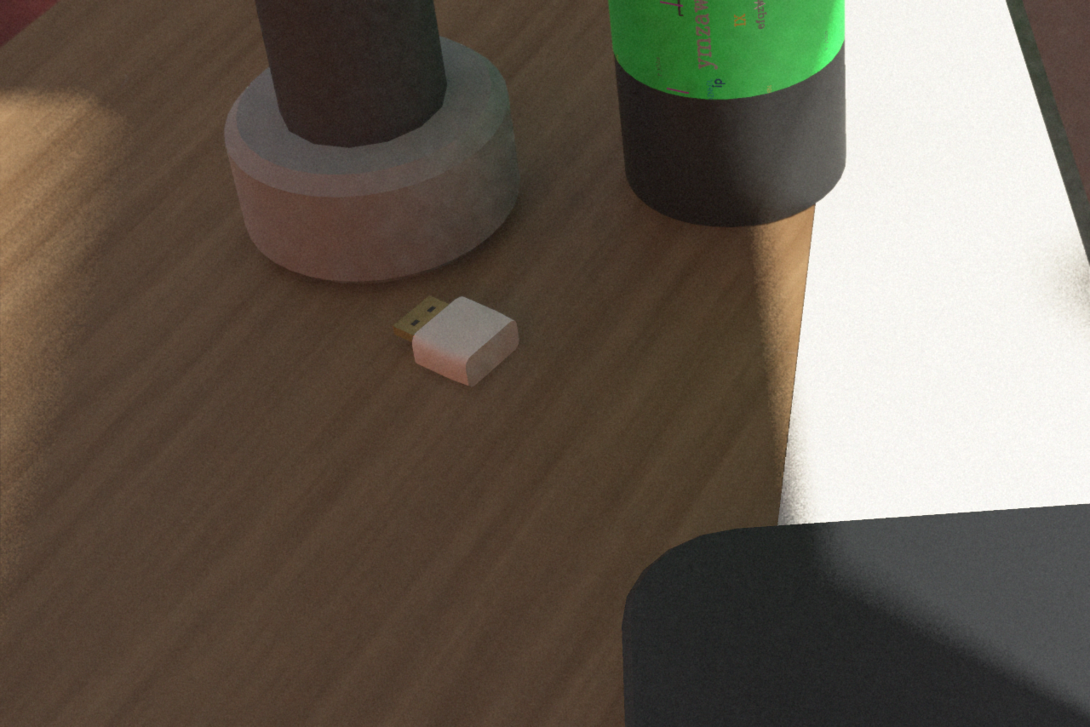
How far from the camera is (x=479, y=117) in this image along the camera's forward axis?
1.734 ft

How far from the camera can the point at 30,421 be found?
51.1 cm

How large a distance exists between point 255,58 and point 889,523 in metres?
0.28

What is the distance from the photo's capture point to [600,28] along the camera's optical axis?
621 millimetres

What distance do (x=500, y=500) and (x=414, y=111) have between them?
111mm

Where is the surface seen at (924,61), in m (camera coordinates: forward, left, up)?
(0.588, -0.108, 0.086)

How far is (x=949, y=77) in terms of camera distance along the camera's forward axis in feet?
1.91

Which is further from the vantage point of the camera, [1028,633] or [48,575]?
[48,575]

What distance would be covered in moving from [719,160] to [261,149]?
4.60 inches

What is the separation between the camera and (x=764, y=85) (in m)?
0.51

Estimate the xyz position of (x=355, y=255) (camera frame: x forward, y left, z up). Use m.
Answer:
(0.527, 0.048, 0.027)

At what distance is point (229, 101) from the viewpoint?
2.008 feet

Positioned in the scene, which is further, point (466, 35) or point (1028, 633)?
point (466, 35)

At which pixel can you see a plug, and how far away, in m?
(458, 338), 0.502 m

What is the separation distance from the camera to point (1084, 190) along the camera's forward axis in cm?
31.9

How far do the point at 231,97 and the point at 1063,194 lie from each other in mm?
243

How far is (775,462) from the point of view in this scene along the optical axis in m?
0.47

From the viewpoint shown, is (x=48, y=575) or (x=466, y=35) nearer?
(x=48, y=575)
